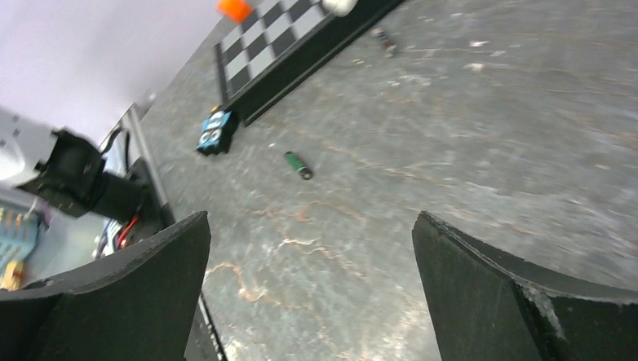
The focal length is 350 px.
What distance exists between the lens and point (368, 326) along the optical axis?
0.823 feet

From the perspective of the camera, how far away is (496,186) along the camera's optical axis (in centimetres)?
24.1

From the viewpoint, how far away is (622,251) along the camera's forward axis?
189 mm

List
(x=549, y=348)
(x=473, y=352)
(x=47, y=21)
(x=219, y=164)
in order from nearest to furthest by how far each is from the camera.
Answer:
(x=549, y=348) < (x=473, y=352) < (x=219, y=164) < (x=47, y=21)

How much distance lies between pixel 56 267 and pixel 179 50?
464mm

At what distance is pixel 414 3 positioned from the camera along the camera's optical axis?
363 mm

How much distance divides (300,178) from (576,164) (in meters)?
0.223

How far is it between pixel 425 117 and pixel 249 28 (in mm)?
296

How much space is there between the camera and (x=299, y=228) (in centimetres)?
32.5

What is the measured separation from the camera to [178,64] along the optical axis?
725 millimetres

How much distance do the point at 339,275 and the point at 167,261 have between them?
194 mm

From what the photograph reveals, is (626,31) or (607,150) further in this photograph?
(626,31)

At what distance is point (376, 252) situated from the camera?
27.2 cm

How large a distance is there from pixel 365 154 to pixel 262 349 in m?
0.189

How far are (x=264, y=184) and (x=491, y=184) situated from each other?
0.223 m

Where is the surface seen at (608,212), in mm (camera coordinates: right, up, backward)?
(164, -18, -200)

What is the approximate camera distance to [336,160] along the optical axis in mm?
335

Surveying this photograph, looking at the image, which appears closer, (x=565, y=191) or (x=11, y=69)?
(x=565, y=191)

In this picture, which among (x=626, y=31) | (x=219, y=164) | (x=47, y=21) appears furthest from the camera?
(x=47, y=21)

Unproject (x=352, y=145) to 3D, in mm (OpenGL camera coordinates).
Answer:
(32, 33, -331)

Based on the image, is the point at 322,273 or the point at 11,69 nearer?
the point at 322,273

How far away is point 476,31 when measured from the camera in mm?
303

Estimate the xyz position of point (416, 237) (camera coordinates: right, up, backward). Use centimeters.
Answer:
(4.0, -2.4, -14.6)
